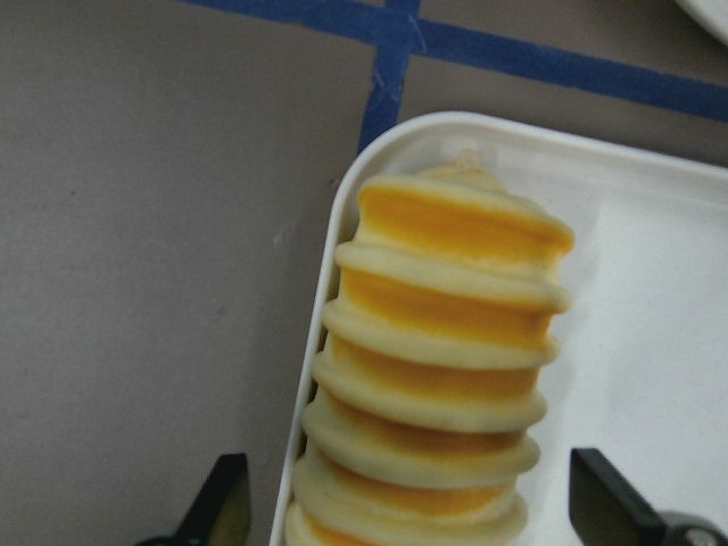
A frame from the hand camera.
Which of the two, point (46, 523) or point (321, 46), is further from the camera? Tell me briefly. The more distant is point (46, 523).
How far into the scene is point (528, 175), counting from the camera? Tell me briefly. Its depth is about 157 mm.
Say the depth of point (270, 133). Tell me briefly. Maybe 156 mm.
What's the camera's distance to point (623, 399)? Tell me briefly. Its depth is about 174 mm.
What depth does the camera see point (170, 54) at? Tell me briefly. Its depth is about 151 mm.
is point (71, 369) closer than 130 mm to the camera
(yes/no) no
Point (528, 175) to point (71, 369), how far? Tell me briefly. It comes to 156 mm.
Quick check: how far is point (46, 523) from point (321, 46)? Tell me briefly. Best guess: 182 mm.
